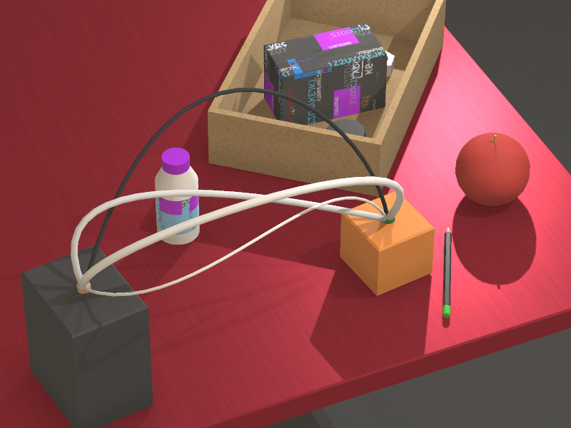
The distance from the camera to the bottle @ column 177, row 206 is 7.9 feet.
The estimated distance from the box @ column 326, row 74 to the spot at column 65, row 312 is 1.8 feet.
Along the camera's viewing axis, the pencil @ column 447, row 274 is 7.9 feet out.
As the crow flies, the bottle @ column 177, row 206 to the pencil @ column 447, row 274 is 1.0 feet.
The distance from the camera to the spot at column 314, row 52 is 8.5 feet.
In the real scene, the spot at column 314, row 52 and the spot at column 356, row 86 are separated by 0.2 feet, point to point.
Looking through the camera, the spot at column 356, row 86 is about 8.5 feet away.
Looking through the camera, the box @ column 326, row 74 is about 8.4 feet away.
